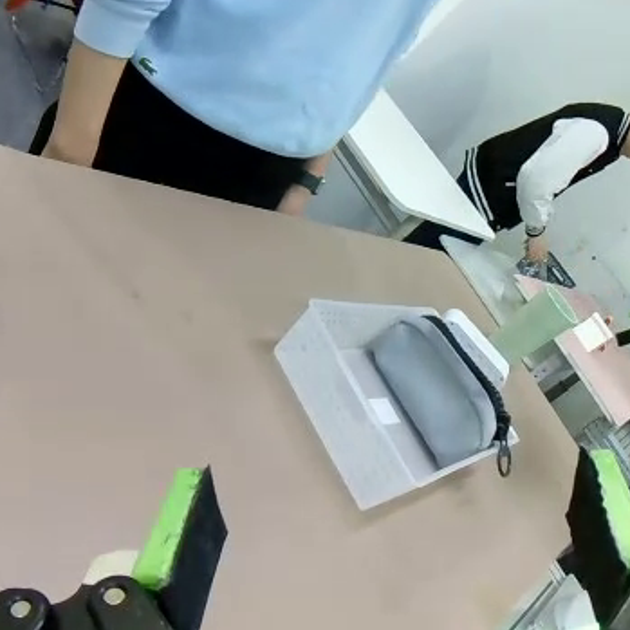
[request] what length is the grey pouch
[reply] 18.7cm.
[request] will need to grip the grey pouch, how wide is it
[reply] 10.1cm.
[request] Which is closer to the camera if you compare the small white box @ (376,450) and the watch @ (307,179)?
[reply] The small white box.
[request] Distance of the grey pouch from the lens?
[reply] 76.3cm.
